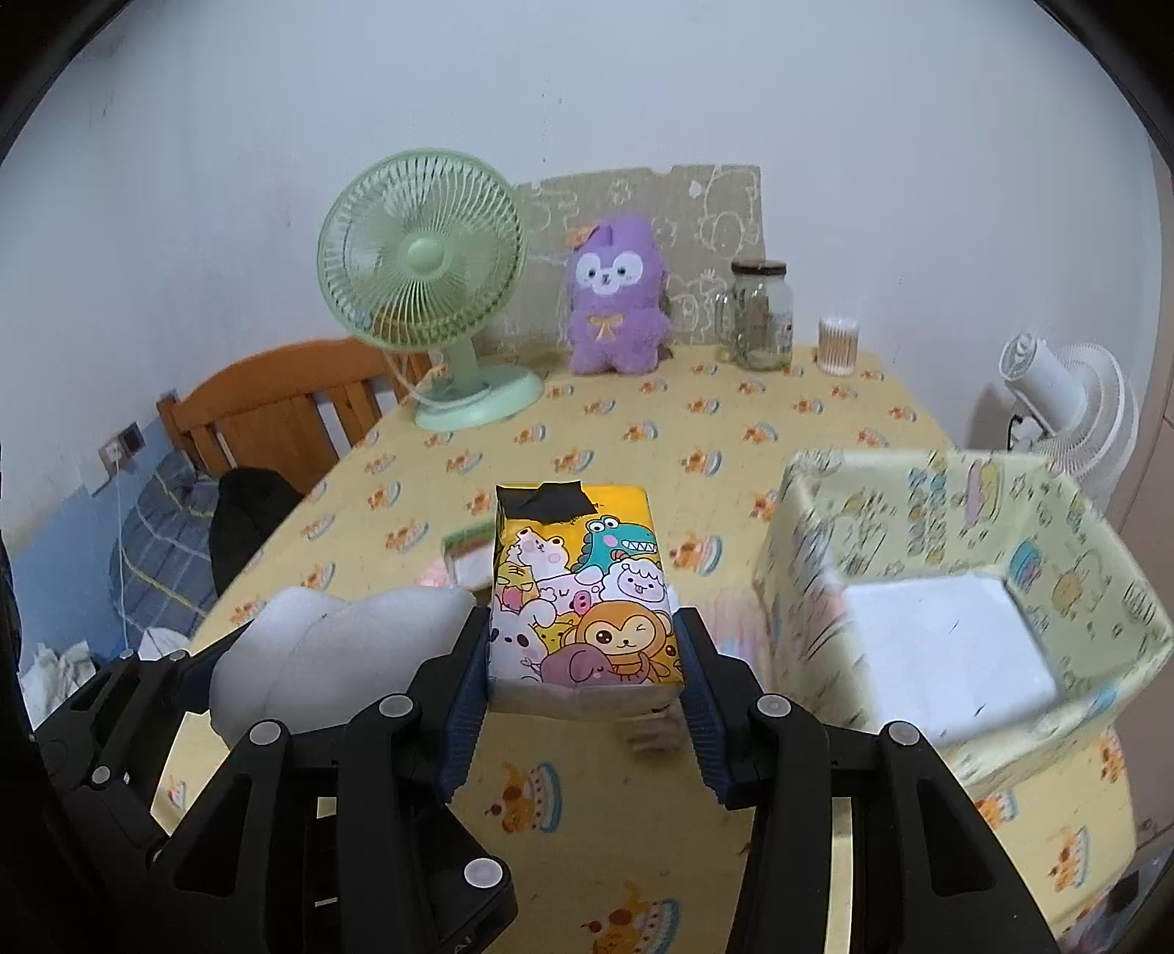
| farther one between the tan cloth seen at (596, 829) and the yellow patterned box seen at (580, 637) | tan cloth |
